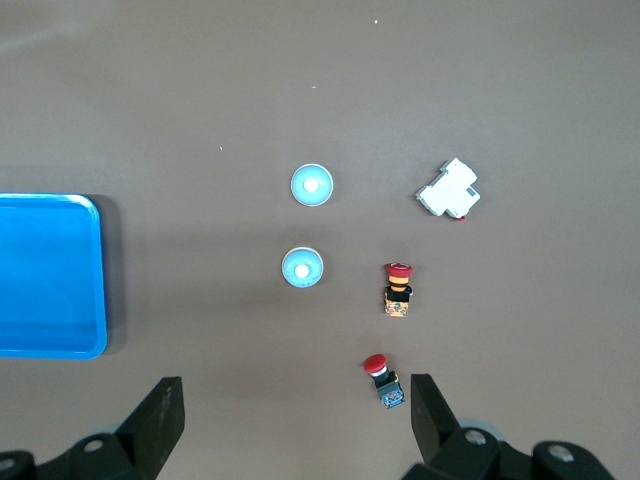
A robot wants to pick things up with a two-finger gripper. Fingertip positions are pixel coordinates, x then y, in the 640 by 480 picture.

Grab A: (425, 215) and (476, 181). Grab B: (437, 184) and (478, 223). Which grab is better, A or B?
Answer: A

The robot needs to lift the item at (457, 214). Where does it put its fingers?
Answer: [[429, 175], [468, 217]]

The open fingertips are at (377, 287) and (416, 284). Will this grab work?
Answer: Yes

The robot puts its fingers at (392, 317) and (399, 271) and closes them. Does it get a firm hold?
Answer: No

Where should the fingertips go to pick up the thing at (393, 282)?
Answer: [[379, 287], [415, 289]]

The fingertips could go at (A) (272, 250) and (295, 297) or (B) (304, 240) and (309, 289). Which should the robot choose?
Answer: B

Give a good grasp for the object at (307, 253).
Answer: [[279, 254], [327, 276]]

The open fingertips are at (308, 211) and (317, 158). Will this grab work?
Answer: Yes

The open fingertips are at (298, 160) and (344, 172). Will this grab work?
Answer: No

